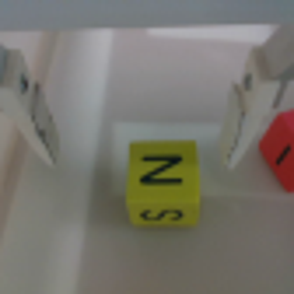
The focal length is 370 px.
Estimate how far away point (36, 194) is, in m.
0.209
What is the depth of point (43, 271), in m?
0.187
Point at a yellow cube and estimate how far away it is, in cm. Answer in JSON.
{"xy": [162, 187], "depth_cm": 17.6}
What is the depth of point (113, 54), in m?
0.269
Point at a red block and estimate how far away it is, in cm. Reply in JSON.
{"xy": [281, 148], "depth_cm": 20.0}
